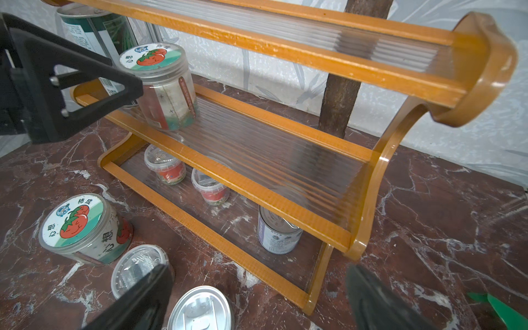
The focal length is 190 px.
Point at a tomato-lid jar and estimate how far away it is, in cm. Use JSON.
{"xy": [83, 233], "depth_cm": 25.9}
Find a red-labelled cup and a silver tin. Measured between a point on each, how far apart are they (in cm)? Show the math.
Red-labelled cup: pixel (167, 166), depth ≈ 34.1 cm
Silver tin: pixel (202, 310), depth ≈ 23.2 cm
Gap in the image plane ≈ 19.3 cm
Depth gap = 34.1 − 23.2 = 10.9 cm
Total distance = √(gap in the image plane² + depth gap²) = √(19.3² + 10.9²) = 22.2 cm
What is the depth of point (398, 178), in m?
0.431
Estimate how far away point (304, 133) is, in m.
0.279
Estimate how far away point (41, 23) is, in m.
0.477
